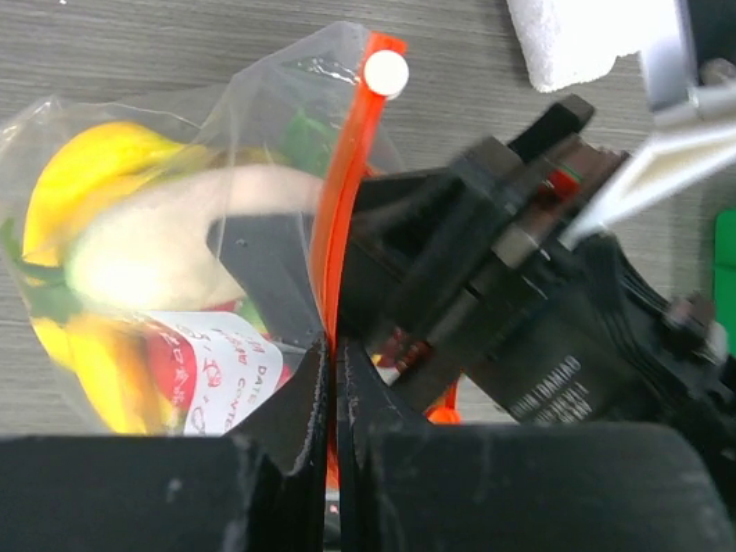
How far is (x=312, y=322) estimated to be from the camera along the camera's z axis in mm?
179

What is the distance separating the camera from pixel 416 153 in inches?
13.96

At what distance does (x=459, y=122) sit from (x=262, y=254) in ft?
0.686

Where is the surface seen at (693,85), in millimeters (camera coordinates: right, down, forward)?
(68, -40, 115)

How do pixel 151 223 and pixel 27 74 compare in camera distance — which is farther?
pixel 27 74

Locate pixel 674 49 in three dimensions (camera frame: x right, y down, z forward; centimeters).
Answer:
(6.3, -4.7, 11.3)

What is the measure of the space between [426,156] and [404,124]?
0.082ft

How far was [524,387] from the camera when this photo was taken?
15.7cm

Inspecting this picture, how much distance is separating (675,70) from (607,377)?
77 mm

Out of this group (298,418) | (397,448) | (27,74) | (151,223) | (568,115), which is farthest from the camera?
(27,74)

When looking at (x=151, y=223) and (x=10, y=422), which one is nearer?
(x=151, y=223)

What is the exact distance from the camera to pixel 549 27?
30.4 cm

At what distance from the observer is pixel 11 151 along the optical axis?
32.0 cm

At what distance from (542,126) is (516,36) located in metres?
0.203

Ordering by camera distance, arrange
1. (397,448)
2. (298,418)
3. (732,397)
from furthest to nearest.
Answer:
(732,397) > (298,418) > (397,448)

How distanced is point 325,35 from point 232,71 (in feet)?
0.199

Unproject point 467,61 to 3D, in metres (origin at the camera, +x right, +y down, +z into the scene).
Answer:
(0.063, -0.136, 0.348)

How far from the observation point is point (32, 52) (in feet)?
1.026

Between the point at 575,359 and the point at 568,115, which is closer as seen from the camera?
the point at 575,359

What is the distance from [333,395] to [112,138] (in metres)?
0.247

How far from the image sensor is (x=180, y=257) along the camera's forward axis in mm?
236

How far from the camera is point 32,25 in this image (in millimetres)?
310

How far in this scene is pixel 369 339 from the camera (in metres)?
0.159
